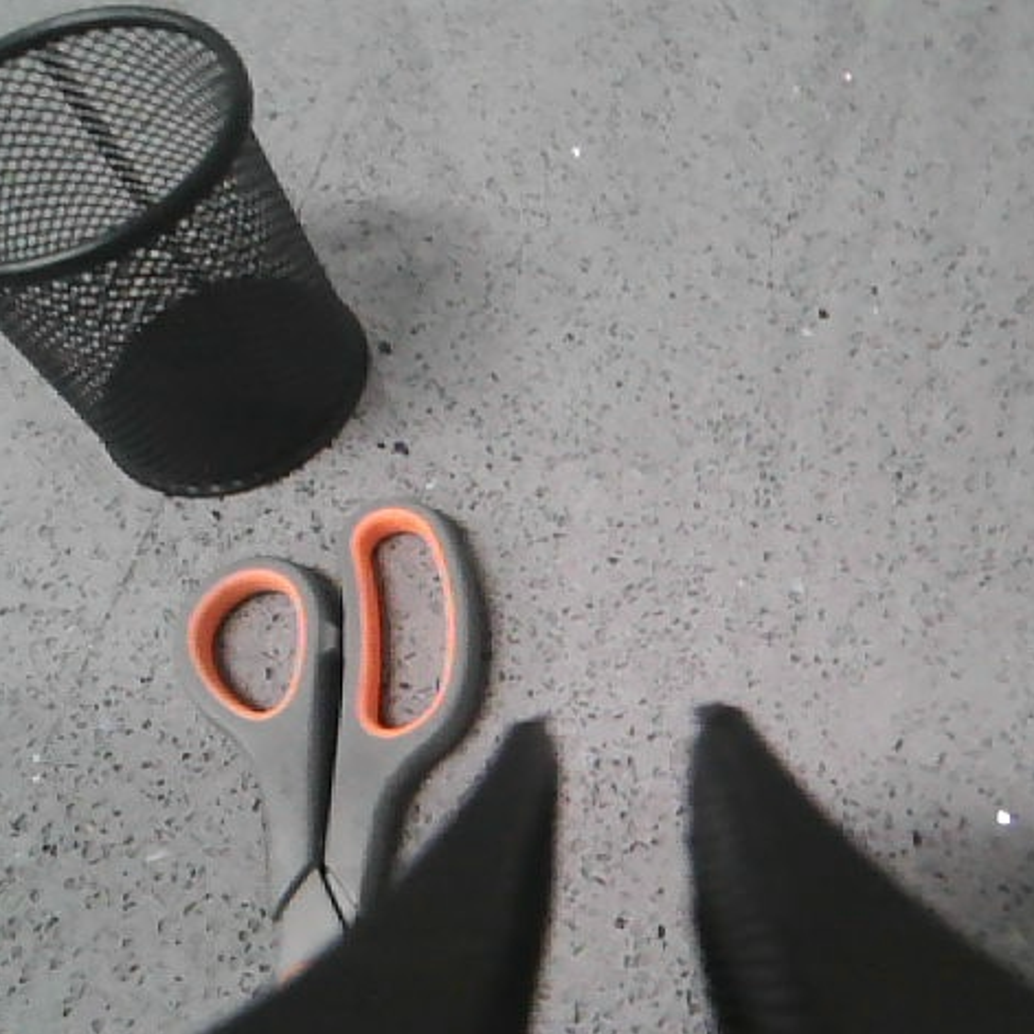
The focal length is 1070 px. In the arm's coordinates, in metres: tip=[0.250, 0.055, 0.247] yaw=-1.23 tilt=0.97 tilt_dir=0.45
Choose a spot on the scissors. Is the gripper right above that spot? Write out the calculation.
Scissors: pixel (341, 681)
Where the gripper would land: (746, 1007)
Gap right in the image ≈ -0.094 m
Gap up in the image ≈ 0.078 m
Image right, in the arm's axes = (cos(yaw), sin(yaw)) = (cos(-1.23), sin(-1.23)) = (0.334, -0.942)
Image up, in the arm's axes = (-sin(yaw), cos(yaw)) = (0.942, 0.334)
Move = gap right · image right + gap up · image up = -0.094 · (0.334, -0.942) + 0.078 · (0.942, 0.334) = (0.042, 0.115) m
New position = tip + move = (0.250, 0.055) + (0.042, 0.115) = (0.292, 0.170) m
Distance to move = √(0.042² + 0.115²) = 0.122 m
Lined up (within 0.02 m)? 0.122 ≥ 0.02, so no
